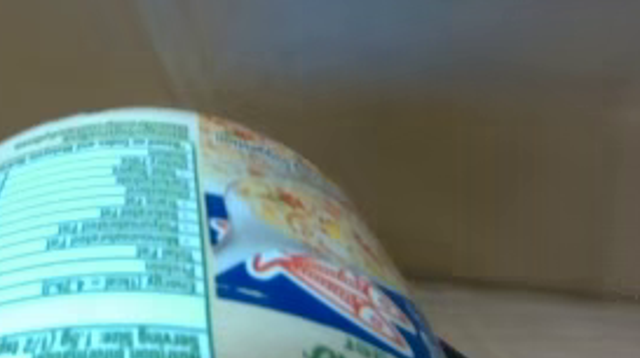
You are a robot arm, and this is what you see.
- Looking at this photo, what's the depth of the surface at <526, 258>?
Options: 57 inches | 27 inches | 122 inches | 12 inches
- 12 inches
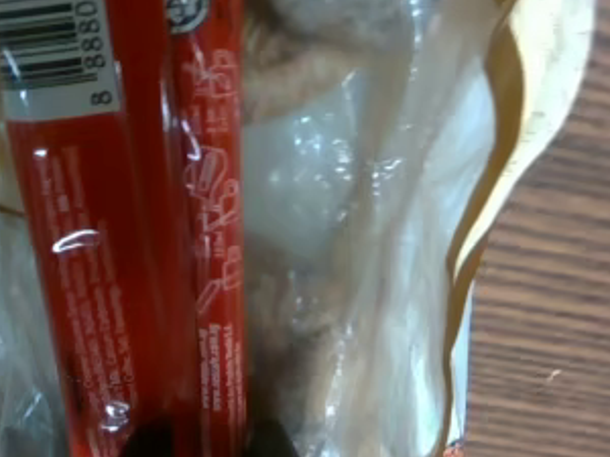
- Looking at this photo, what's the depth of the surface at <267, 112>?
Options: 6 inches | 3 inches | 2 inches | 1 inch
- 3 inches
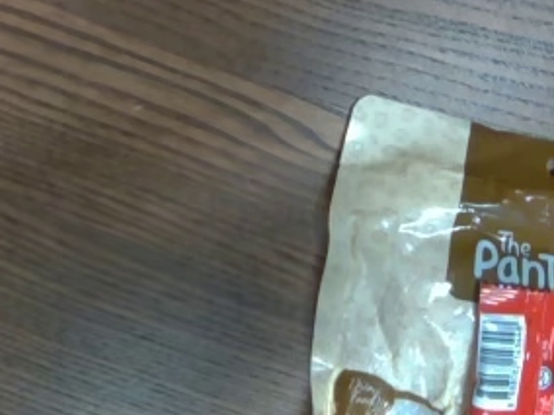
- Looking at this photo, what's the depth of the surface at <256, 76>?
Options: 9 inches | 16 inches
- 9 inches
